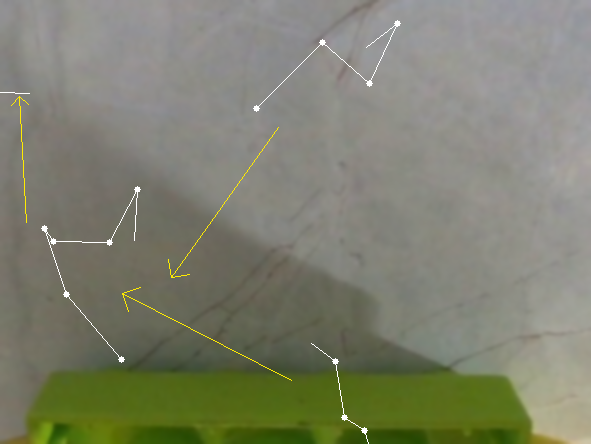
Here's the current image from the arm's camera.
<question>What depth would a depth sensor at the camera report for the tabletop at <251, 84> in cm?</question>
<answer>7.6 cm</answer>
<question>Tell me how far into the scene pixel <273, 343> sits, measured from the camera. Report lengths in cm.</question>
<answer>9.1 cm</answer>
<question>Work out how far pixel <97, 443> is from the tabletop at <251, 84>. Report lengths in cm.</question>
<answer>5.4 cm</answer>
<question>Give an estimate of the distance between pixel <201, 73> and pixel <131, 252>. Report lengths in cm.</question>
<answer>2.6 cm</answer>
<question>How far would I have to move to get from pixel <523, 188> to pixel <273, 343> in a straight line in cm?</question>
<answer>4.0 cm</answer>
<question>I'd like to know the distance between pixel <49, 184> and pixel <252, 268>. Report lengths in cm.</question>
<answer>2.9 cm</answer>
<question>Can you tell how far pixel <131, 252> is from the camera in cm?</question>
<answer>8.5 cm</answer>
